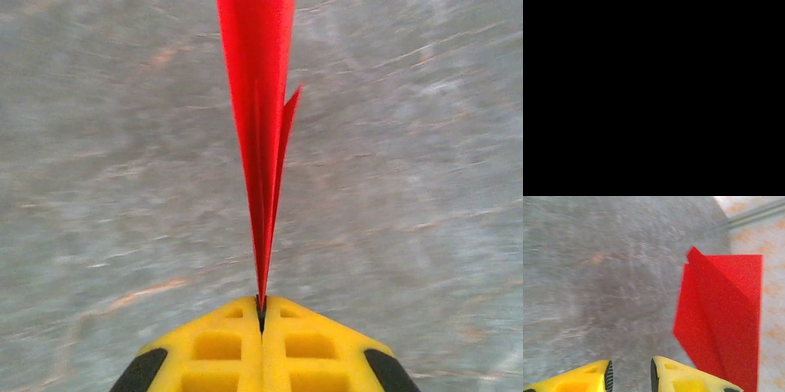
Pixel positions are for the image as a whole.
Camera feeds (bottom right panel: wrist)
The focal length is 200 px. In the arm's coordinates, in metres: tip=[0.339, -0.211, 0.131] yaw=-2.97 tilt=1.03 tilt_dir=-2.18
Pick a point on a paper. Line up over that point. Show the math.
Paper: pixel (722, 319)
Spot straight below the gripper: (527, 353)
Error right in the picture ≈ 0.143 m
Error up in the picture ≈ 0.031 m
Picture right, in the arm's axes = (cos(yaw), sin(yaw)) = (cos(-2.97), sin(-2.97)) = (-0.985, -0.171)
Picture up, in the arm's axes = (-sin(yaw), cos(yaw)) = (0.171, -0.985)
Move = error right × picture right + error up × picture up = 0.143 × (-0.985, -0.171) + 0.031 × (0.171, -0.985) = (-0.136, -0.055) m
New position = tip + move = (0.339, -0.211) + (-0.136, -0.055) = (0.203, -0.266) m
Distance to move = √((-0.136)² + (-0.055)²) = 0.147 m
Lined up to begin with (within 0.02 m)? 0.147 ≥ 0.02, so no
